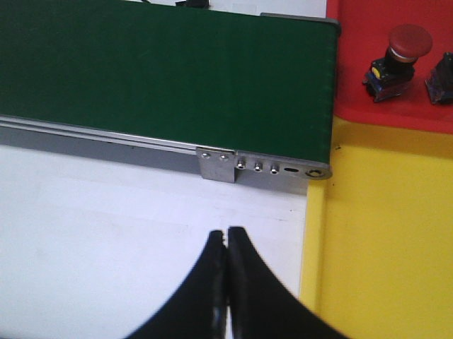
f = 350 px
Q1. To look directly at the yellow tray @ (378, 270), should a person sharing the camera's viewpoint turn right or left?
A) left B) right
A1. B)

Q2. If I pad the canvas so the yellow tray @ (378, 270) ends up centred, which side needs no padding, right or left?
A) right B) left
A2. B)

